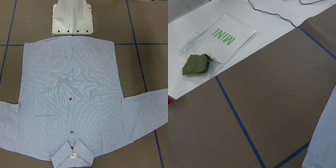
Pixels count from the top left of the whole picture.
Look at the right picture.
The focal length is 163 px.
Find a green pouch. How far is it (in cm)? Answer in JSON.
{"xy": [196, 64], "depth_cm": 79.3}
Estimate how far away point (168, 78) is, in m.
0.816
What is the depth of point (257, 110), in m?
0.542
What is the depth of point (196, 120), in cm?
56.3
